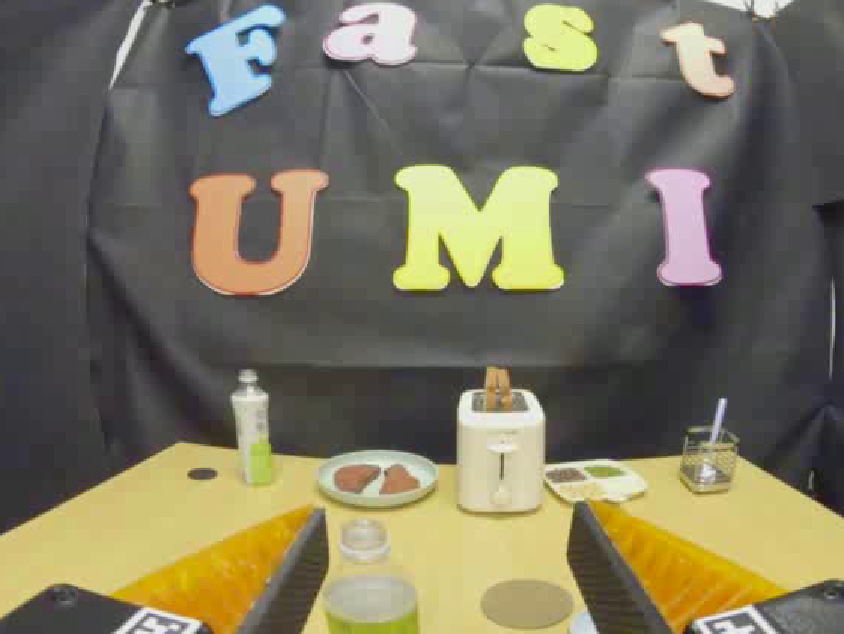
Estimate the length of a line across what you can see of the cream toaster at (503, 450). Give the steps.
True size ≈ 11.6 cm
Edge pixels: (458, 450), (543, 450)
Size in pixels = 543 - 458 = 85 px
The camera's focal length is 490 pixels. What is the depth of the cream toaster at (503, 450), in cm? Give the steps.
Depth = focal length × true size / size in pixels = 490 × 11.6 / 85 = 66.9 cm
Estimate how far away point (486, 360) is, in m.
0.94
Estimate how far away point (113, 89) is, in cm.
84.6
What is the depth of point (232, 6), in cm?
93.3
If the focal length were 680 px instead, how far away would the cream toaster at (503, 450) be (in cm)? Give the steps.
Depth = focal length × true size / size in pixels = 680 × 11.6 / 85 = 92.8 cm
